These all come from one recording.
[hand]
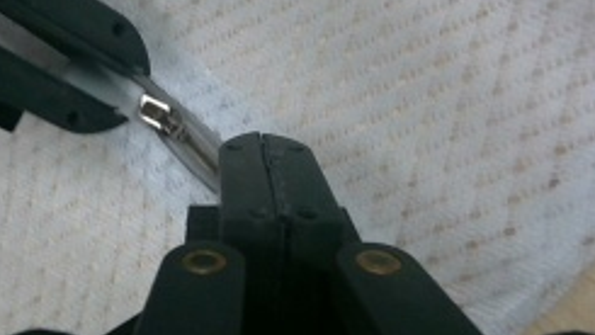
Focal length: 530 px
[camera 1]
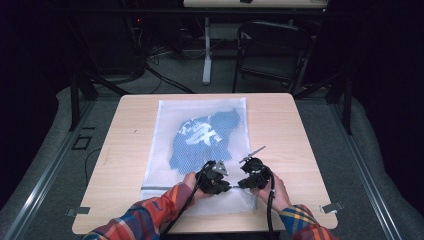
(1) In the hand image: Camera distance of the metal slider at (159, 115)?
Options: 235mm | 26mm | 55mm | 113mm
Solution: 113mm
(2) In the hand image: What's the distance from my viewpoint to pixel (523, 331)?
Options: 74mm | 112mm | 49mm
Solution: 112mm
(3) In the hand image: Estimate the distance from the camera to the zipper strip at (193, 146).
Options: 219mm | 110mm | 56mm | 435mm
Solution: 110mm
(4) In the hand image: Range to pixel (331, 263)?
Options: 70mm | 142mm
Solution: 70mm
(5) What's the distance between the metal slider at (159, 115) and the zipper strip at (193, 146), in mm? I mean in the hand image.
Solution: 11mm
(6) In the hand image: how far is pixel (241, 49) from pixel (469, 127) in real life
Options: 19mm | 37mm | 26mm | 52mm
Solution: 52mm
